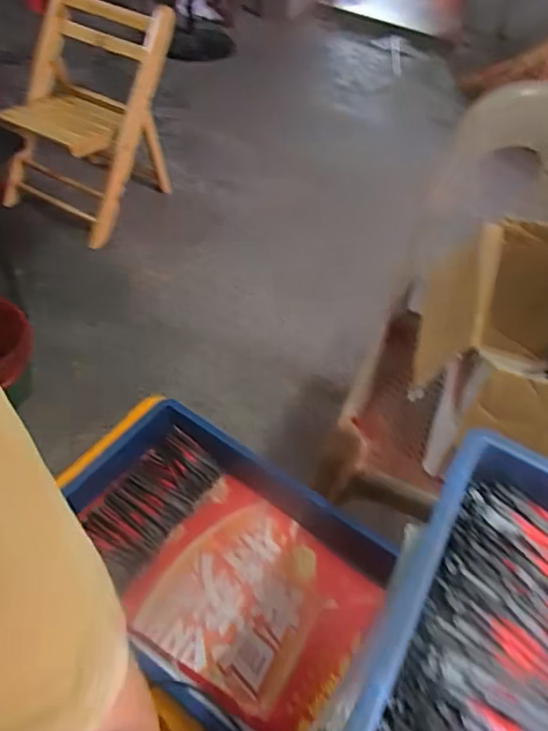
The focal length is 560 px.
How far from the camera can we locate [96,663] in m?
0.268

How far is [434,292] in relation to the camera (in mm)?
909

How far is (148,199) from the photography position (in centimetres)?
185.2

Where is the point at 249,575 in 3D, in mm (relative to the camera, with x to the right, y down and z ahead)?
(-33, 277, 753)

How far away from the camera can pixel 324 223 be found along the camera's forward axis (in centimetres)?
194.8

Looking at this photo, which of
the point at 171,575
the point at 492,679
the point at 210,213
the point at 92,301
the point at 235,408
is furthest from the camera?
the point at 210,213

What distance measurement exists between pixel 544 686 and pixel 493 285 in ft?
1.894

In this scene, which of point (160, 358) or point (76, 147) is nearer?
point (160, 358)

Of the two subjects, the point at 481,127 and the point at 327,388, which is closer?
the point at 481,127

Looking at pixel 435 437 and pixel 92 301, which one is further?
pixel 92 301

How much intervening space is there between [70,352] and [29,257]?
0.390 m

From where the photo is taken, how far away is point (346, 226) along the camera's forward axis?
1927 millimetres

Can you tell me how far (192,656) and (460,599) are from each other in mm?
387

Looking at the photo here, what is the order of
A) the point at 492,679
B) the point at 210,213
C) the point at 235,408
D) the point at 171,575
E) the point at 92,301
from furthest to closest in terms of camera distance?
the point at 210,213
the point at 92,301
the point at 235,408
the point at 171,575
the point at 492,679

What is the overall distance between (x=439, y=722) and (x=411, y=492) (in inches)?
15.24

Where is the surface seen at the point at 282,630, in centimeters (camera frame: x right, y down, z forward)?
(1.1, 32.7, 70.9)

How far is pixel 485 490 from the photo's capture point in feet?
1.640

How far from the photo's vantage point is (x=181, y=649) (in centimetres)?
67.6

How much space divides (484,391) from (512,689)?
290mm

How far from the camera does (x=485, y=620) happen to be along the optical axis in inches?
16.01

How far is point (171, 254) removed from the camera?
1638mm

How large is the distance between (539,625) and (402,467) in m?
0.350

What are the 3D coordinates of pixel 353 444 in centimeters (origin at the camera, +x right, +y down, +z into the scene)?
(10.9, 10.7, 77.5)
